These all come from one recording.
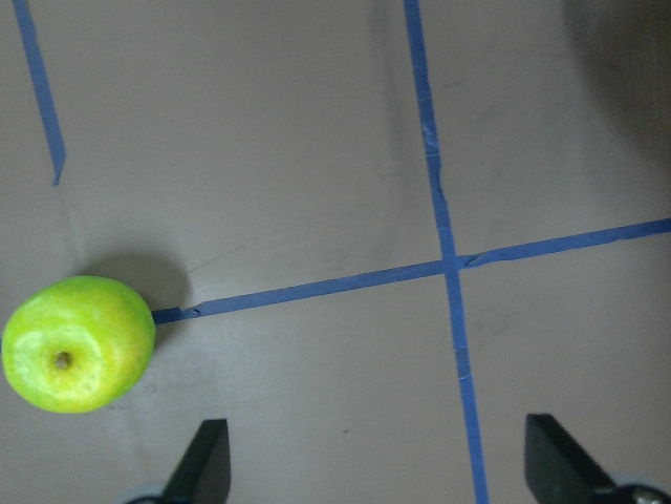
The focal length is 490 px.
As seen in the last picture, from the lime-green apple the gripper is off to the right.
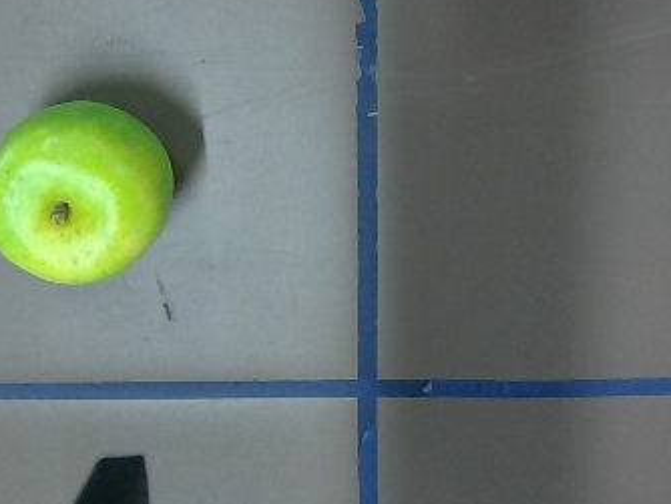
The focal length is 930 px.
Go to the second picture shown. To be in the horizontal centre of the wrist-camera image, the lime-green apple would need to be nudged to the right.
